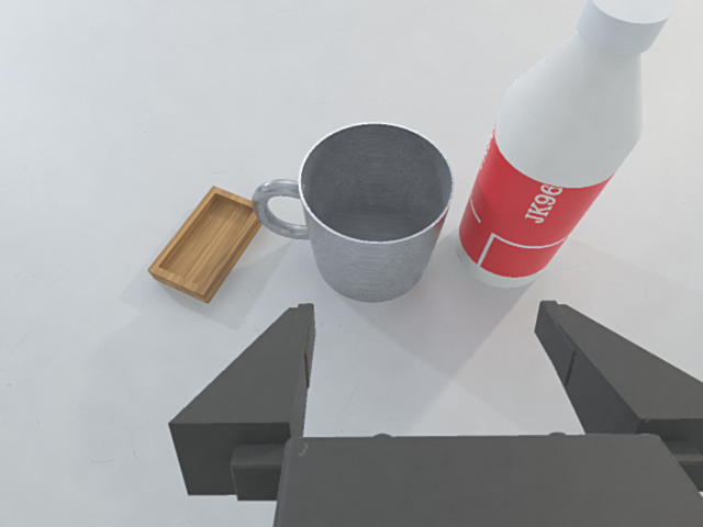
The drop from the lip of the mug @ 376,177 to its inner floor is 8 cm.
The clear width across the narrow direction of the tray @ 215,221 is 3 cm.
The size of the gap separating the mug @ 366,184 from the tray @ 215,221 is 2 cm.
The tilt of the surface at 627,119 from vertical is 28 degrees.
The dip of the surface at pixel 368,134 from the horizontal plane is 89 degrees.
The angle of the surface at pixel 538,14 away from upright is 90 degrees.
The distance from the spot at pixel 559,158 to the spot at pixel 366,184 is 14 cm.
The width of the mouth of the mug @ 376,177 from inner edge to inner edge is 8 cm.
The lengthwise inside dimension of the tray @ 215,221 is 7 cm.
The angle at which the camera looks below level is 60 degrees.
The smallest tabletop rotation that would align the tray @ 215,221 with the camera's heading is 25 degrees.
